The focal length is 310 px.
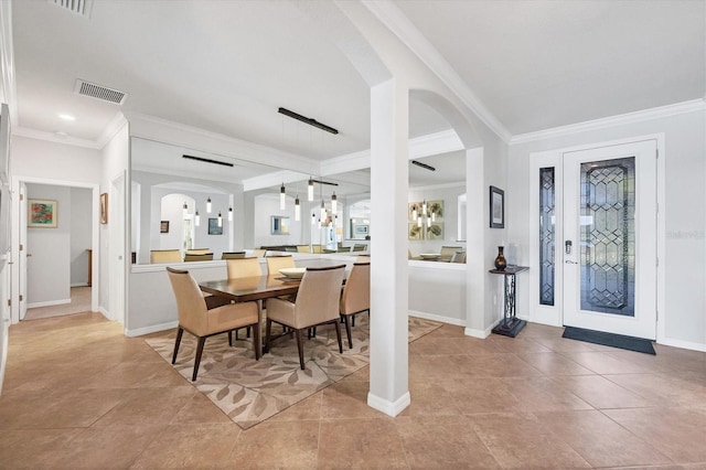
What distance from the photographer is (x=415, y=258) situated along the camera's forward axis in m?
4.73

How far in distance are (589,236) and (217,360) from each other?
4476mm

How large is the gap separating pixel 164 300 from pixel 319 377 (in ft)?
8.26

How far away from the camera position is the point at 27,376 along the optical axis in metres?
2.59

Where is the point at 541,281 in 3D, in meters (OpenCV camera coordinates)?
(2.53, 0.63, 4.13)

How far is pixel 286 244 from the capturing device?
19.5 ft

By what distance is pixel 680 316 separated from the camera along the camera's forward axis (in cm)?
329

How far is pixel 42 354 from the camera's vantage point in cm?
307

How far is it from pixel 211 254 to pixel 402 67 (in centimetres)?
368

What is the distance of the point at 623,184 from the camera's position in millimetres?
3633

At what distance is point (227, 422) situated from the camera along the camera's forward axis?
1972 millimetres

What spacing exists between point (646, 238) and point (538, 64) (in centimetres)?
248

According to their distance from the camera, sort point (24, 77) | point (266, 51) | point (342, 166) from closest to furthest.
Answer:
point (266, 51) → point (24, 77) → point (342, 166)

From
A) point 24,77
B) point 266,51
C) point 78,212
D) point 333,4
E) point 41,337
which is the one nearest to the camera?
point 333,4

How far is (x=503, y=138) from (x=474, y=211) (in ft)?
4.20

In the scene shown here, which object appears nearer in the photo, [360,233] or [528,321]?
[528,321]

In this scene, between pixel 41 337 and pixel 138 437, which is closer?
pixel 138 437

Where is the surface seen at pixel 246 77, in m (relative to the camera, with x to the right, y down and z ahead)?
(-0.97, -1.43, 2.78)

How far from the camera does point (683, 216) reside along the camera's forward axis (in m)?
3.27

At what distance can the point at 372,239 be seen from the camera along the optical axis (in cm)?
213

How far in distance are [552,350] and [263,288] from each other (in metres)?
3.02

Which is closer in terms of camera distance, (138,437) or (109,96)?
(138,437)

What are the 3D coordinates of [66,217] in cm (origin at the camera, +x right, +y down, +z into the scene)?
(-491, -29, 525)
